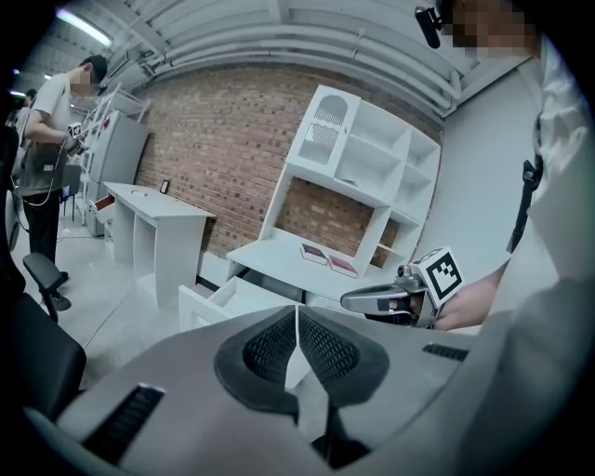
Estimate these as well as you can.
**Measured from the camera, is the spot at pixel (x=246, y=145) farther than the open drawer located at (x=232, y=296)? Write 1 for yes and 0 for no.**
1

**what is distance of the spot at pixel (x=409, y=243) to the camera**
Around 83.9 centimeters

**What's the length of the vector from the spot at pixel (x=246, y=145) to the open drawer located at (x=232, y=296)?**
Around 121.5 centimeters

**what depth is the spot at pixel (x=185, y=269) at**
Around 101.1 centimeters

